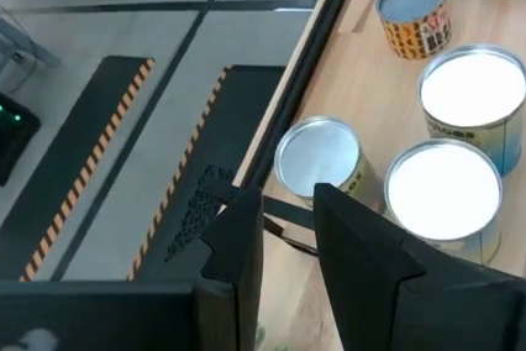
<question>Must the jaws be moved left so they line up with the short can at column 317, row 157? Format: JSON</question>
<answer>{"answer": false}</answer>
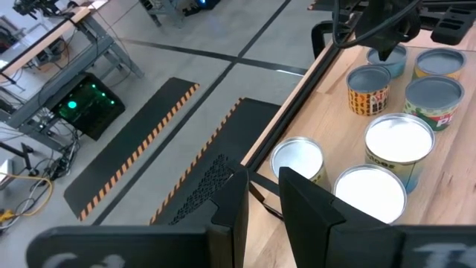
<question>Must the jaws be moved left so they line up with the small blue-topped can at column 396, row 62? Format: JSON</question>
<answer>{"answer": false}</answer>
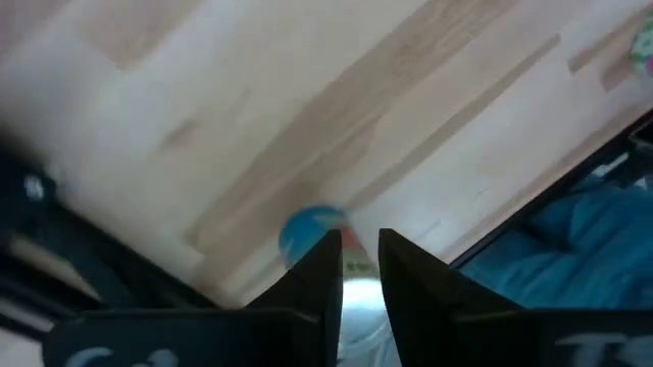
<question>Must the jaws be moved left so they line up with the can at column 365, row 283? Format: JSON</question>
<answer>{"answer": false}</answer>
